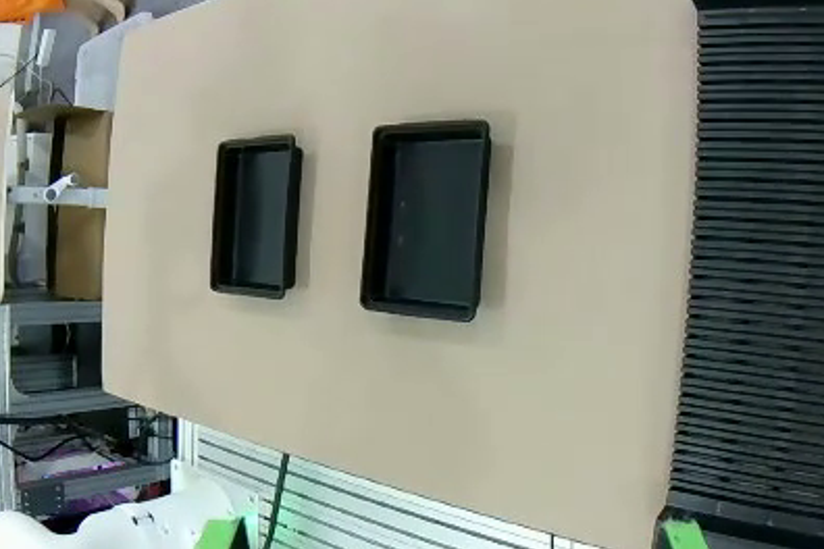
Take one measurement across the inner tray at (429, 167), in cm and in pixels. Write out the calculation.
Real size ≈ 19.2 cm
Edges: (418, 317), (434, 123)
Size in pixels = √((434 − 418)² + (317 − 123)²) = 195 px
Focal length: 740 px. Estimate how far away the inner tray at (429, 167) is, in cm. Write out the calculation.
Distance = focal length × real size / size in pixels = 740 × 19.2 / 195 = 72.9 cm
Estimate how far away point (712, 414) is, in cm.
56.7
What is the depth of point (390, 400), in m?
0.787
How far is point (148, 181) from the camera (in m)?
1.043
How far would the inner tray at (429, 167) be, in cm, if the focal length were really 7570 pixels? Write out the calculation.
Distance = focal length × real size / size in pixels = 7570 × 19.2 / 195 = 745.4 cm
